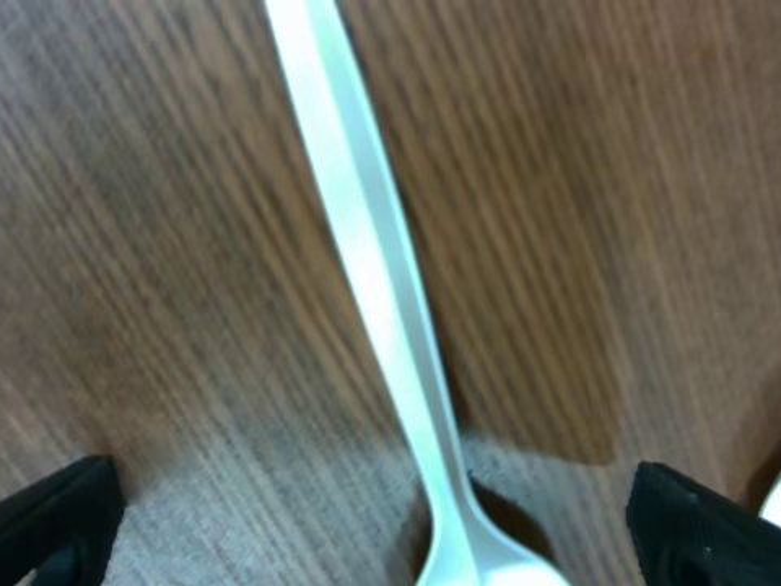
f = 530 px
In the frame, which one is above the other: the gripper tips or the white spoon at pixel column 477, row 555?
the gripper tips

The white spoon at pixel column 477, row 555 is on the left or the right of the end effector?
right

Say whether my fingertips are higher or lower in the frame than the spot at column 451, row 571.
higher

